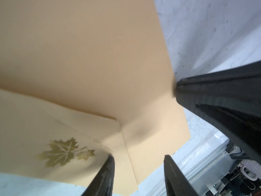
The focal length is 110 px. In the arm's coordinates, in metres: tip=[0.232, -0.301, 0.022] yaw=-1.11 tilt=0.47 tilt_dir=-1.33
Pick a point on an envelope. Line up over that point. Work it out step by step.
Envelope: pixel (73, 56)
Spot straight below the gripper: (128, 150)
Error right in the image ≈ -0.024 m
Error up in the image ≈ 0.081 m
Image right, in the arm's axes = (cos(yaw), sin(yaw)) = (cos(-1.11), sin(-1.11)) = (0.445, -0.896)
Image up, in the arm's axes = (-sin(yaw), cos(yaw)) = (0.896, 0.445)
Move = error right × image right + error up × image up = -0.024 × (0.445, -0.896) + 0.081 × (0.896, 0.445) = (0.062, 0.058) m
Target = tip + move = (0.232, -0.301) + (0.062, 0.058) = (0.294, -0.243) m
Length of the move = √(0.062² + 0.058²) = 0.085 m
Lined up to begin with (within 0.02 m)? 0.085 ≥ 0.02, so no
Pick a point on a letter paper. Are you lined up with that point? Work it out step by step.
Letter paper: pixel (21, 134)
Spot straight below the gripper: (128, 150)
Error right in the image ≈ -0.057 m
Error up in the image ≈ 0.049 m
Image right, in the arm's axes = (cos(yaw), sin(yaw)) = (cos(-1.11), sin(-1.11)) = (0.445, -0.896)
Image up, in the arm's axes = (-sin(yaw), cos(yaw)) = (0.896, 0.445)
Move = error right × image right + error up × image up = -0.057 × (0.445, -0.896) + 0.049 × (0.896, 0.445) = (0.019, 0.073) m
Target = tip + move = (0.232, -0.301) + (0.019, 0.073) = (0.251, -0.228) m
Length of the move = √(0.019² + 0.073²) = 0.075 m
Lined up (within 0.02 m)? 0.075 ≥ 0.02, so no
